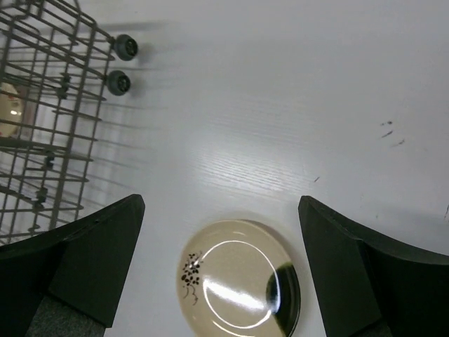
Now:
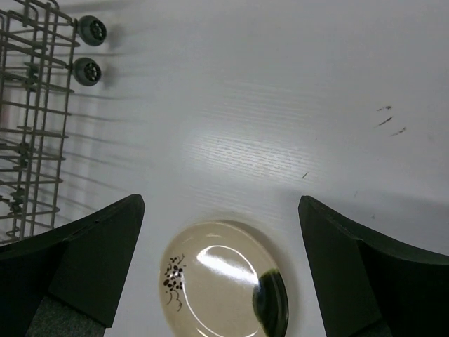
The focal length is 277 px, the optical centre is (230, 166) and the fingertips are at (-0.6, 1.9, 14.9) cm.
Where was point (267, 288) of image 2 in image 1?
[281, 281]
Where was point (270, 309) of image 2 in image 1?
[283, 300]
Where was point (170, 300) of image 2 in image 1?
[186, 295]
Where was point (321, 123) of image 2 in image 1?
[329, 134]
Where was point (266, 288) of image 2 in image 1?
[280, 280]
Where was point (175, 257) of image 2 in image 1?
[193, 253]
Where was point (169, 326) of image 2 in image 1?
[185, 319]
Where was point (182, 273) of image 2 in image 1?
[199, 269]
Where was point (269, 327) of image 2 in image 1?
[281, 317]
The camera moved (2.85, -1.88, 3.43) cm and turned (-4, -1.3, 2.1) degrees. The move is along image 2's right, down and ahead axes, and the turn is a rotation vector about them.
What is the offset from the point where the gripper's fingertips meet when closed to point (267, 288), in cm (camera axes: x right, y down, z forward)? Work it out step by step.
In image 1: (281, 281)
Lens distortion: small
With the camera's turn undone = (281, 281) rotated by (4, 1.3, -2.1) degrees = (290, 257)
Disparity in y = 257 − 288 = -31 px
Pixels from centre = 257 − 166 = 91 px
Depth = (focal length × move down − pixels from centre × move ahead) ÷ disparity = (277 × (-1.88) − 91 × 3.43) ÷ (-31) = (-520.76 − 312.13) ÷ (-31) = -832.89 ÷ (-31) = 26.9 cm
Right of the camera ≈ 3.6 cm
Down from the camera ≈ 12.0 cm
Offset = (right, down, depth) − fingertips = (3.6, 12.0, 26.9) − (-0.6, 1.9, 14.9) = (4.2, 10.1, 12.0) cm
Would the fingertips close on that exact spot? no
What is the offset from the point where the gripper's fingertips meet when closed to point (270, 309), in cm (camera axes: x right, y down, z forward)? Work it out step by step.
In image 1: (283, 300)
Lens distortion: small
With the camera's turn undone = (283, 300) rotated by (4, 1.3, -2.1) degrees = (292, 275)
Disparity in y = 275 − 309 = -34 px
Pixels from centre = 275 − 166 = 109 px
Depth = (focal length × move down − pixels from centre × move ahead) ÷ disparity = (277 × (-1.88) − 109 × 3.43) ÷ (-34) = (-520.76 − 373.87) ÷ (-34) = -894.63 ÷ (-34) = 26.3 cm
Right of the camera ≈ 3.8 cm
Down from the camera ≈ 13.8 cm
Offset = (right, down, depth) − fingertips = (3.8, 13.8, 26.3) − (-0.6, 1.9, 14.9) = (4.4, 11.9, 11.4) cm
Would the fingertips close on that exact spot? no
